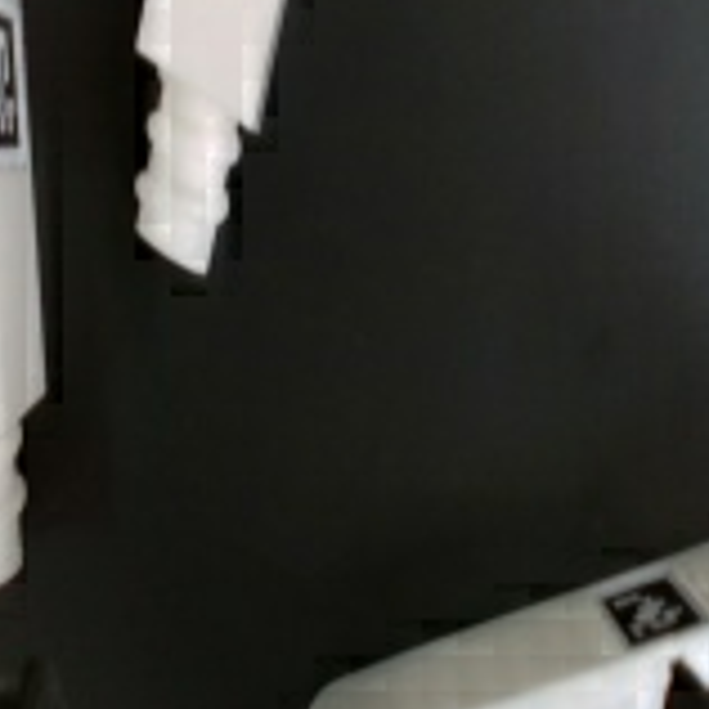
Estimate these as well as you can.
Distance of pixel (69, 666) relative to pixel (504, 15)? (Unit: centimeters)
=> roughly 17.0 centimeters
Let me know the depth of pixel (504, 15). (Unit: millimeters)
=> roughly 207 millimeters
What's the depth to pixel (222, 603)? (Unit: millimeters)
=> roughly 217 millimeters
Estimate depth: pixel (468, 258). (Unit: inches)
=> roughly 8.4 inches
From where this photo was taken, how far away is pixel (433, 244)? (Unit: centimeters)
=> roughly 21.2 centimeters
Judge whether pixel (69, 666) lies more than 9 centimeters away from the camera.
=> yes
